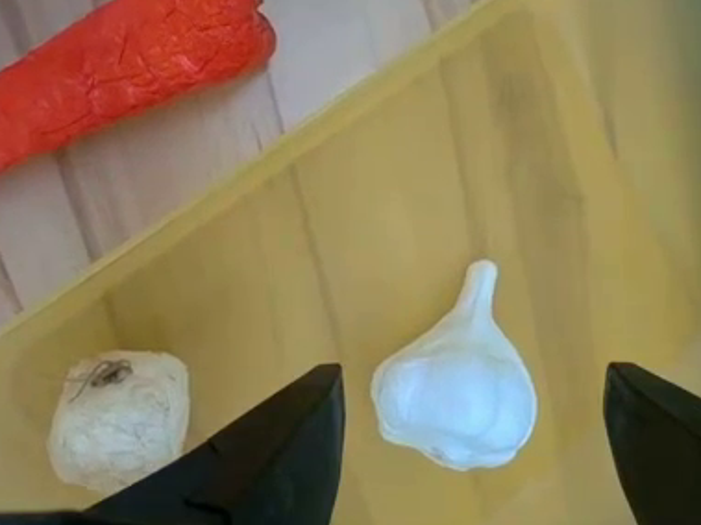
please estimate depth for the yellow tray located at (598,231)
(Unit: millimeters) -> Roughly 243 mm.
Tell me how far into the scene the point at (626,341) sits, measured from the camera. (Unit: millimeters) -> Its depth is about 251 mm.
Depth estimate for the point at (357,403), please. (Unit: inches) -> Close to 9.1 in.
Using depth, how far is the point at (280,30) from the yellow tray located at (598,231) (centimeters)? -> Roughly 14.6 cm.
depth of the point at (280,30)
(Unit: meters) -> About 0.211 m.
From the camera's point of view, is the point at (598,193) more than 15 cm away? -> Yep.
